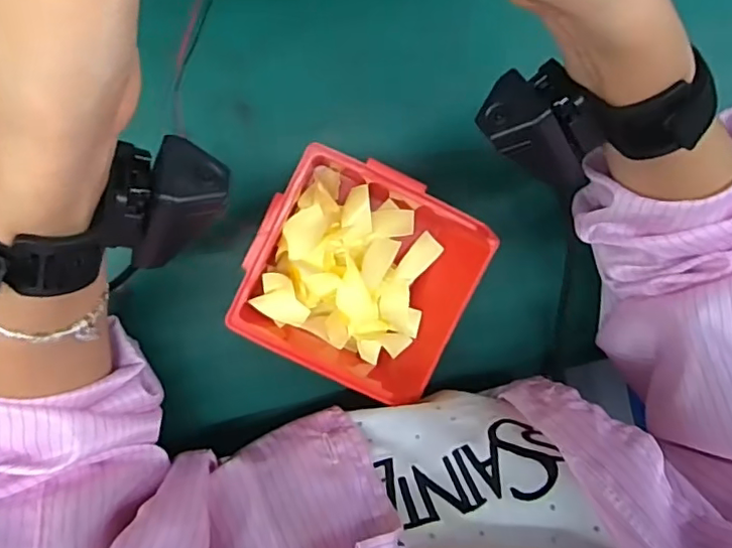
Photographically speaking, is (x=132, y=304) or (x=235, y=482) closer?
(x=235, y=482)

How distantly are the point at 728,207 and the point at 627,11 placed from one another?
0.148 meters

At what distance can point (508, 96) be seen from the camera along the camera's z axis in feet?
0.883

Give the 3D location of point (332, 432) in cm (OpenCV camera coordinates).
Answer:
(-1.9, 9.1, 33.5)

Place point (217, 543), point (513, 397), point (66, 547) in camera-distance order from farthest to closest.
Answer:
point (513, 397), point (217, 543), point (66, 547)

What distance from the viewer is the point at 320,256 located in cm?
37.4

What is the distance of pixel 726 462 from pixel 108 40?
29.5 centimetres

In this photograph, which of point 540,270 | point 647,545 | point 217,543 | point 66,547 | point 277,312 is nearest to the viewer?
point 647,545

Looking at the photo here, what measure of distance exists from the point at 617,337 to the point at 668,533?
6.77 inches

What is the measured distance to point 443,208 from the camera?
13.69 inches

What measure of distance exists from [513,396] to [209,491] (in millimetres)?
177

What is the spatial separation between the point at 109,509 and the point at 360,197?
0.740 ft

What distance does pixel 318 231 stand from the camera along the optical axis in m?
0.376

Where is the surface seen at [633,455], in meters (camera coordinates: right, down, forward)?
(0.116, 0.079, 0.253)

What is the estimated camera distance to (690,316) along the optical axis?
29.3 centimetres

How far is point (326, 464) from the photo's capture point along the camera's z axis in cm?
30.4

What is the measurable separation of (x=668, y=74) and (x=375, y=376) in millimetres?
254

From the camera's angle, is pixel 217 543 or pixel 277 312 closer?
pixel 217 543

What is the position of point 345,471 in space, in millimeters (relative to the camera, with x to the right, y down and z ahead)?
(-11, 102, 302)

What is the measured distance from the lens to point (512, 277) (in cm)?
43.7

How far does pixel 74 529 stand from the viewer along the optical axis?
0.860 ft

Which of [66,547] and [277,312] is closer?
[66,547]

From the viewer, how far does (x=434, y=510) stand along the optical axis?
0.288 metres
